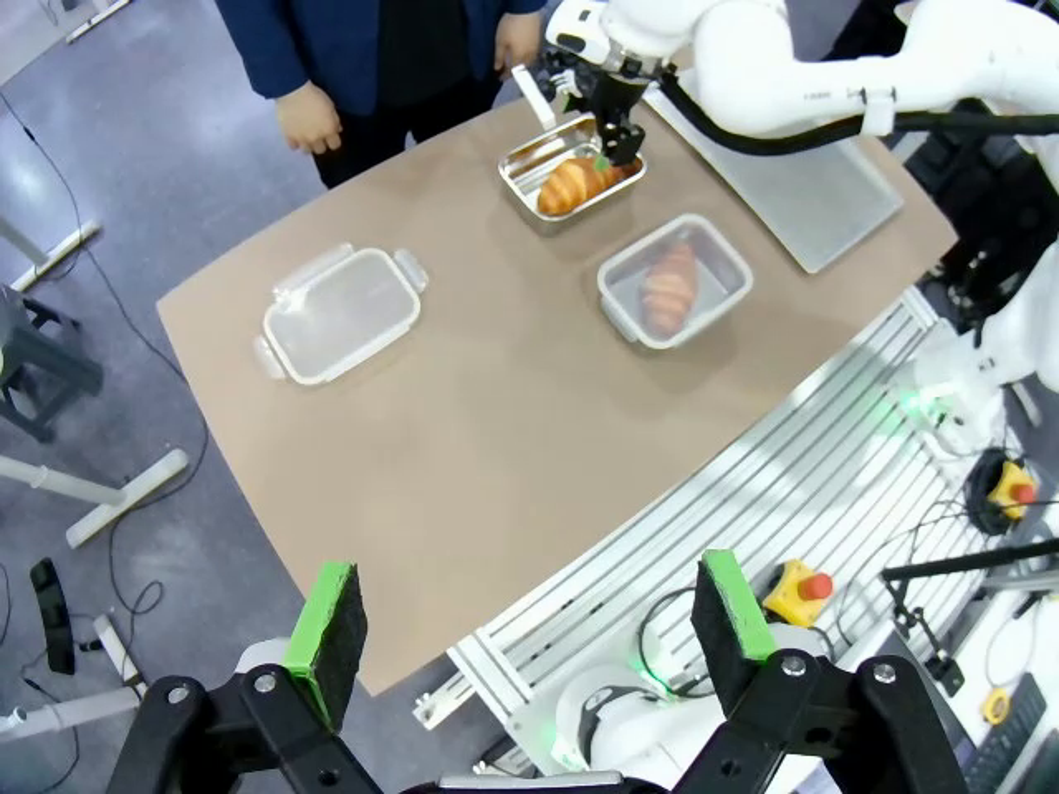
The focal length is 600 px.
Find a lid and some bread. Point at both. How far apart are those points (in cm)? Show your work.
Lid: at (351, 301), depth ~ 73.4 cm
Bread: at (670, 285), depth ~ 73.9 cm
Difference across the image ~ 40.6 cm
Depth difference = 73.9 - 73.4 = 0.5 cm
Straight-line distance = sqrt(difference across the image**2 + depth difference**2) = sqrt(40.6**2 + 0.5**2) = 40.6 cm
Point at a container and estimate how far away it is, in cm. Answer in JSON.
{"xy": [725, 280], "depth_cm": 77.5}
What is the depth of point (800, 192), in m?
0.857
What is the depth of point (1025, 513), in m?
0.845
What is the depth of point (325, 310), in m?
0.728
